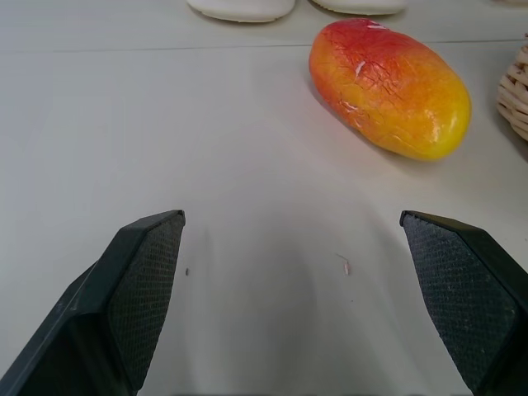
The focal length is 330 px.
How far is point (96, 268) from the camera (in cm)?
6.6
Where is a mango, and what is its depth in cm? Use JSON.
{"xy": [388, 87], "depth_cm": 15.7}
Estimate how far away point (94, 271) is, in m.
0.07
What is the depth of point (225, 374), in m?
0.10
